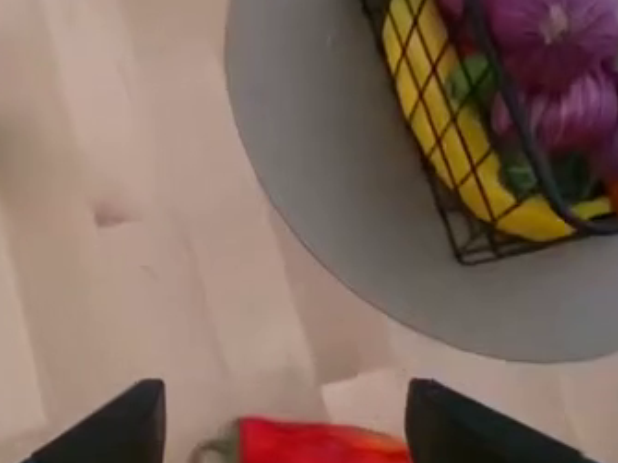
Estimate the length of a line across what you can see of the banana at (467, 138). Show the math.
Real size ~ 15.9 cm
Endpoints: (389, 10), (528, 239)
Size in the image = sqrt((528 - 389)**2 + (239 - 10)**2) = 268 px
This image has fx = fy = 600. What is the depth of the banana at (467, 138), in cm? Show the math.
Depth = focal length * real size / size in the image = 600 * 15.9 / 268 = 35.6 cm
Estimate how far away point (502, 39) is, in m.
0.24
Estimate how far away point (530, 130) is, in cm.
23.4
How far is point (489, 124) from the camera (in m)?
0.31
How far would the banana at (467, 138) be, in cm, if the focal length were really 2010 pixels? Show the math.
Depth = focal length * real size / size in the image = 2010 * 15.9 / 268 = 119.2 cm
